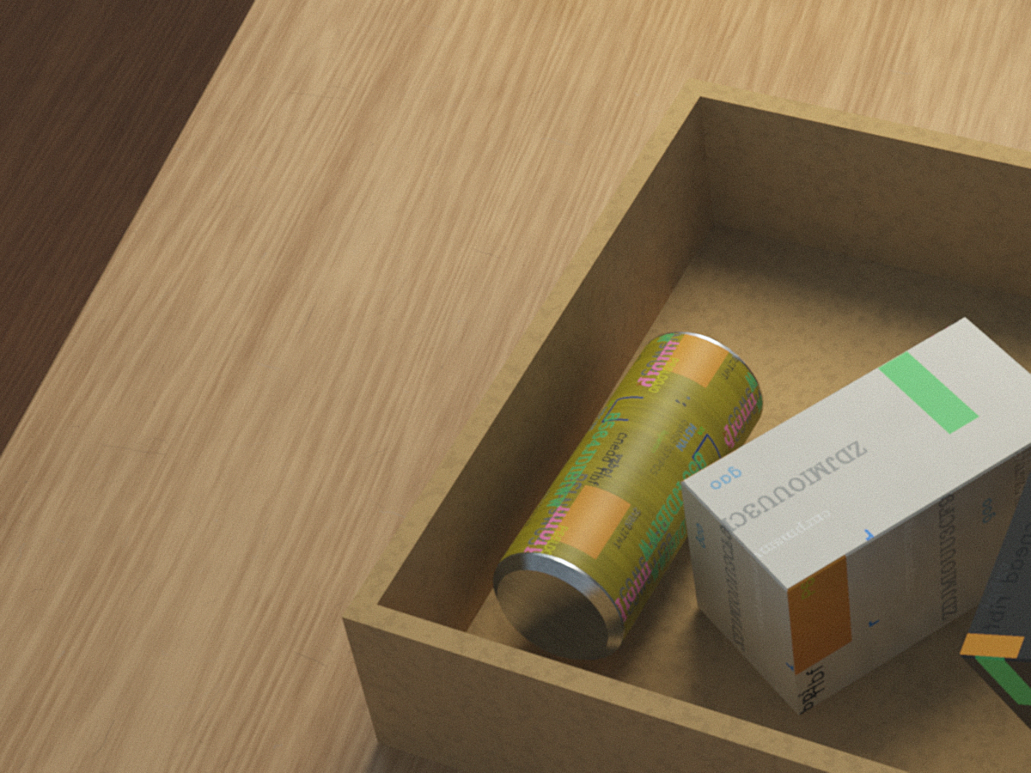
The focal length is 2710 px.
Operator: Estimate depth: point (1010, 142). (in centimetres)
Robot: 117.5
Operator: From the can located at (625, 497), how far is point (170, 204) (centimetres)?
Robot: 32.8
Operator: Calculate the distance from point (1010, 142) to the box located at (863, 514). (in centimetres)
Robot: 29.0
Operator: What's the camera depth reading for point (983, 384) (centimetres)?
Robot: 98.0
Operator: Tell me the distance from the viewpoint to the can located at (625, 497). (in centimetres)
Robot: 98.7
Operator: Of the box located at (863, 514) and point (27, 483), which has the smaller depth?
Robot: box located at (863, 514)
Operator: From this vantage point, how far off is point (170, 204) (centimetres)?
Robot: 122.0
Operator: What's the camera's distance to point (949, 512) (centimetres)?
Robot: 95.4
